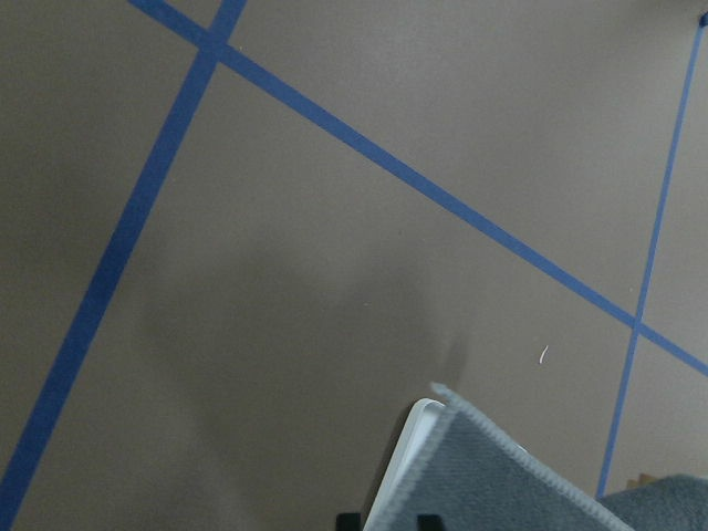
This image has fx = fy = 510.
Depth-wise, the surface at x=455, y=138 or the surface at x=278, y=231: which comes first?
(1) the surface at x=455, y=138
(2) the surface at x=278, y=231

(2) the surface at x=278, y=231

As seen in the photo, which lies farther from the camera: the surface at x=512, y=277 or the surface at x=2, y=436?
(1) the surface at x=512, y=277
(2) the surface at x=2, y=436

(1) the surface at x=512, y=277

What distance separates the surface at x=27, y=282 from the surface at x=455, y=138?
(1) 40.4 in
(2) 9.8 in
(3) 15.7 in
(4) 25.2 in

(2) 9.8 in

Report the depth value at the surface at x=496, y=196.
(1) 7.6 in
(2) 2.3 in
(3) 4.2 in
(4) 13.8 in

(4) 13.8 in

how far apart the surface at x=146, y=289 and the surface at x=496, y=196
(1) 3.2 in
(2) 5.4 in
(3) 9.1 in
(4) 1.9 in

(3) 9.1 in

